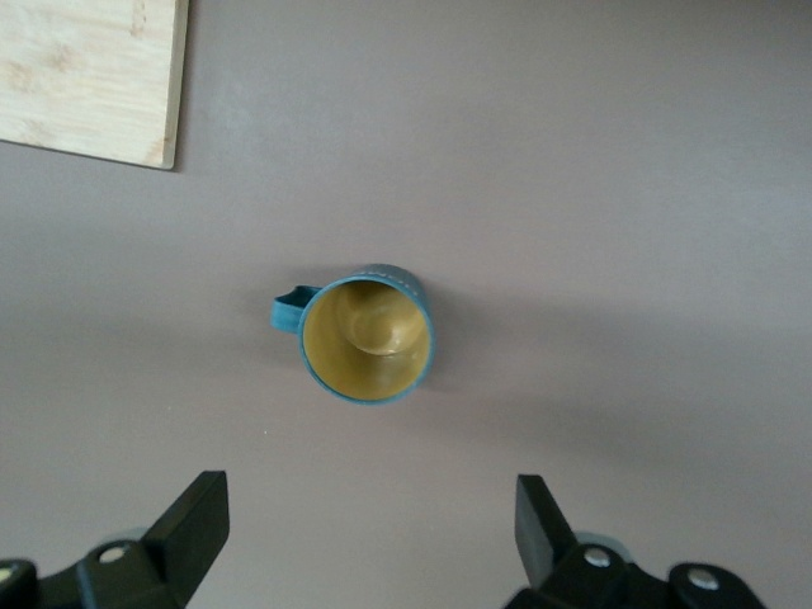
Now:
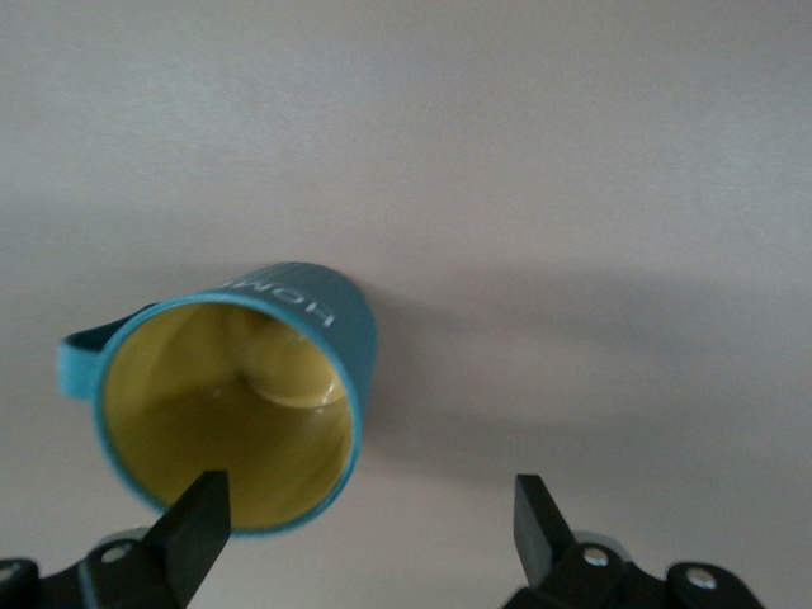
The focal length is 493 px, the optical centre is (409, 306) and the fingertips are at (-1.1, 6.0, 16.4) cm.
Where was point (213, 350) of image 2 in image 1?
[330, 318]
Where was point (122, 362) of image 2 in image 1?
[310, 314]
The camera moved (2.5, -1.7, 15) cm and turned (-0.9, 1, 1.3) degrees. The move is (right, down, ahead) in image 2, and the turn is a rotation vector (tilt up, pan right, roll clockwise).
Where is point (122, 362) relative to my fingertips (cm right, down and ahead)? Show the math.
Match in image 1: (310, 314)
Lens distortion: small
Without the rotation = (310, 314) rotated by (0.9, -1, -1.3) degrees = (301, 309)
Parallax in x = 301 − 122 = 179 px
Pixels from centre = 301 − 409 = -108 px
Depth = (focal length × move right − pixels from centre × move ahead) ÷ parallax = (493 × 2.5 − (-108) × 15) ÷ 179 = (1232.5 − (-1620)) ÷ 179 = 2852.5 ÷ 179 = 15.9 cm
Right of the camera = (x − centre x) × depth ÷ focal length = (122 − 409) × 15.9 ÷ 493 = -9.3 cm
Down from the camera = (y − centre y) × depth ÷ focal length = (362 − 306) × 15.9 ÷ 493 = 1.8 cm
From the fingertips = (right, down, depth) − fingertips = (-9.3, 1.8, 15.9) − (-1.1, 6.0, 16.4) = (-8.2, -4.2, -0.5) cm
Would the fingertips close on that exact spot? no
